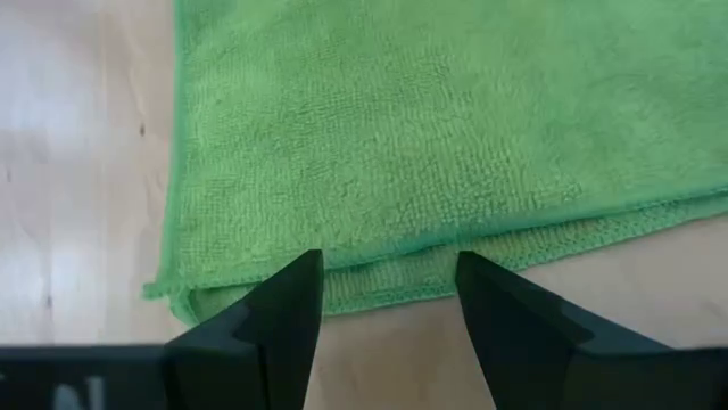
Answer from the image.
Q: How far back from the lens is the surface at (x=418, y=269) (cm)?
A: 11.8 centimetres.
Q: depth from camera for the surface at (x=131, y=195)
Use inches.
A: 6.2 inches.
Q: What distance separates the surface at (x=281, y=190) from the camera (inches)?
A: Looks like 5.3 inches.
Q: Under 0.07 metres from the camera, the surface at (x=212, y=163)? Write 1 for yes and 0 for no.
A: 0
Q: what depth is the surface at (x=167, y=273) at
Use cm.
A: The camera is 13.5 centimetres from the surface at (x=167, y=273).
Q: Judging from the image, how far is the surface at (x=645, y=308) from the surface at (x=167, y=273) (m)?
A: Around 0.155 metres.
